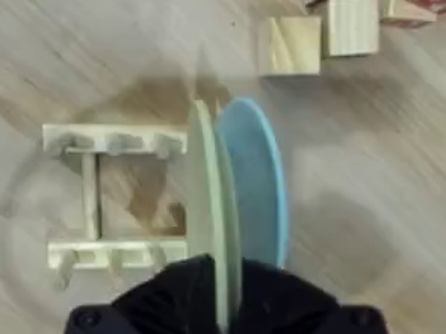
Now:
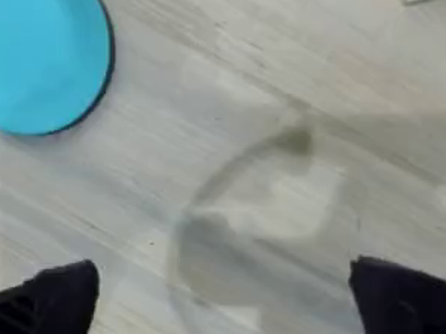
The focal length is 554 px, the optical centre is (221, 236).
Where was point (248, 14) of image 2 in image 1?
out of view
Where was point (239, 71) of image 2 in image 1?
out of view
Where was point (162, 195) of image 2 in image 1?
out of view
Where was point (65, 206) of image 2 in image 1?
out of view
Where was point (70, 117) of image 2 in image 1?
out of view
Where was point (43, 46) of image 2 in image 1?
out of view
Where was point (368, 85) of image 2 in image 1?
out of view
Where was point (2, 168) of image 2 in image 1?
out of view
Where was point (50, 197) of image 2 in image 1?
out of view
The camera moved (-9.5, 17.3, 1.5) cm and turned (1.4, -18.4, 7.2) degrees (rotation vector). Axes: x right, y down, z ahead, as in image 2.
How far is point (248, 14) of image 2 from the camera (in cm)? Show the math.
Match in image 1: out of view, so can't triangulate
Estimated depth: about 34.7 cm
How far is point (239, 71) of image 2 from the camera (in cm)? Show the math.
Match in image 1: out of view, so can't triangulate
Estimated depth: about 35.5 cm
